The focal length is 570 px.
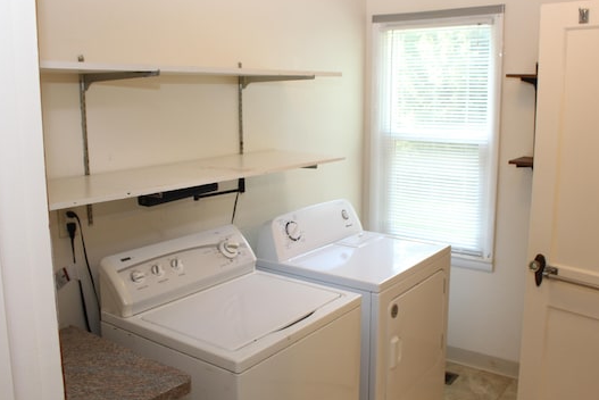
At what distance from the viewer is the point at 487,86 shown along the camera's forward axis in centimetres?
310

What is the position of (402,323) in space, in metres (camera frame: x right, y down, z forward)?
(0.45, 0.54, 2.50)

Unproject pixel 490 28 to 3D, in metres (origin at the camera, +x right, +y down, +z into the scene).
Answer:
(1.03, -0.93, 3.05)

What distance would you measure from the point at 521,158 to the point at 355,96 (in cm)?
105

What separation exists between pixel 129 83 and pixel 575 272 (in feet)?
6.51

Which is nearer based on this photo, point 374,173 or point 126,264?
point 126,264

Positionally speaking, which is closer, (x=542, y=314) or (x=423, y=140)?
(x=542, y=314)

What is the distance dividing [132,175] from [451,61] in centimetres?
195

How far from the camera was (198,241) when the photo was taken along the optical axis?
234 centimetres

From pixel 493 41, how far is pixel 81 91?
212 cm

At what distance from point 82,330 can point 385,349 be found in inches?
46.8

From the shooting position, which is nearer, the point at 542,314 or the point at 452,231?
the point at 542,314

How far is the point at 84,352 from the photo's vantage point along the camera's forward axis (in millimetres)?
1866

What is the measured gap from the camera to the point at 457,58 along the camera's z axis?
3.17 metres

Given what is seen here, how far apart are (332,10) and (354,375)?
1970mm

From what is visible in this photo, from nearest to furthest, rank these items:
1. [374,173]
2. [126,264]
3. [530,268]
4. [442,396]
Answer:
[126,264]
[530,268]
[442,396]
[374,173]

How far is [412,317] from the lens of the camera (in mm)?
2572

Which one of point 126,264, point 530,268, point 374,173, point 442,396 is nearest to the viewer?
point 126,264

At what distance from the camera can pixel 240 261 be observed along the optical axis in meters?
2.44

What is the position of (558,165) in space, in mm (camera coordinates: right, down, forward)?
(1100, -147, 2391)

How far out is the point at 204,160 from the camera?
251 centimetres

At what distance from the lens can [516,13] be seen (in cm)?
295

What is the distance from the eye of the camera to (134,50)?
2213mm
